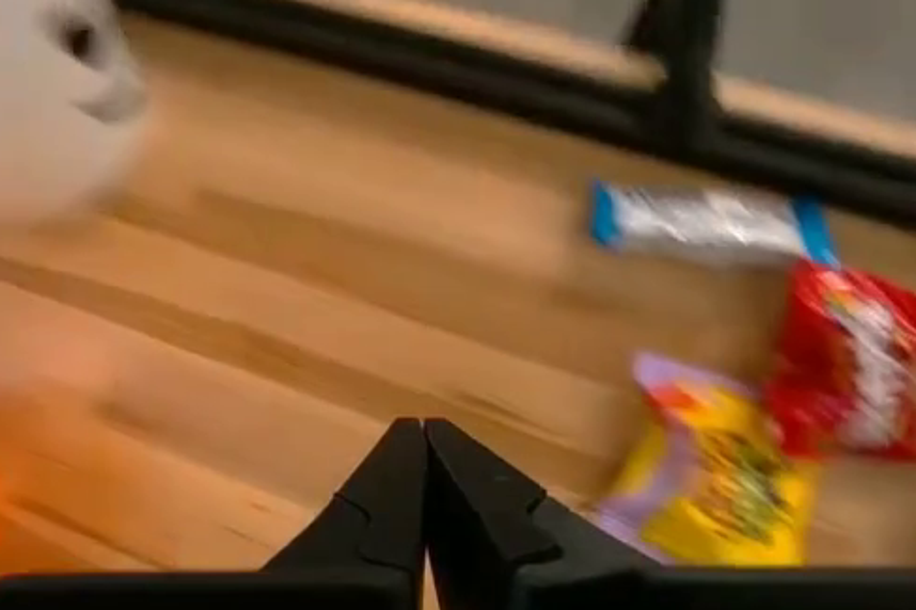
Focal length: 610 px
Which side edge of the image is the red pack close to, left or right? Answer: Right.
If this photo were cropped to just its right half, would most of the red pack survive the crop? Answer: Yes.
Would cropping away the right half of the photo leave the blue-white packet near (711,226) in it? Answer: No.
Suppose the image is mirrored top-to-bottom; is the red pack then positioned lower in it than the blue-white packet near (711,226)? Answer: No.
